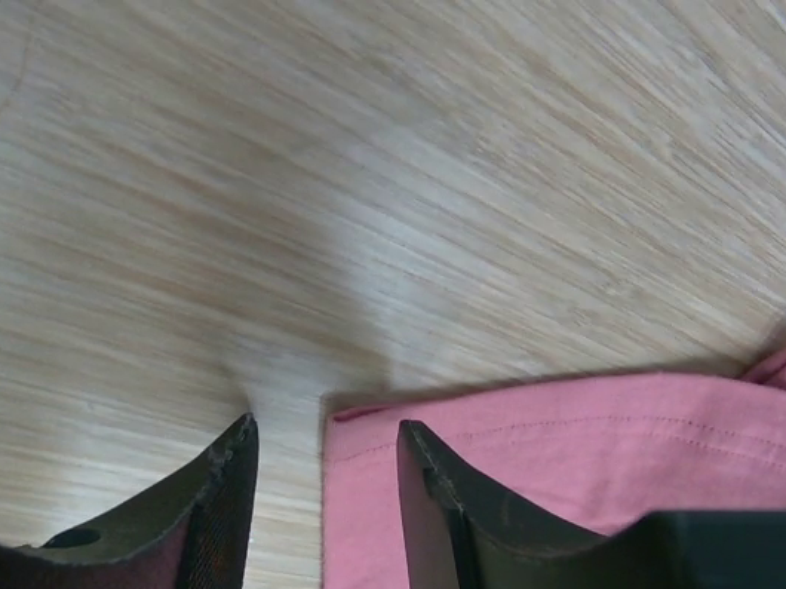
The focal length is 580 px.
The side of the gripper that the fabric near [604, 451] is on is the right.
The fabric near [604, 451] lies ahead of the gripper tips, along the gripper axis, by 18 mm.
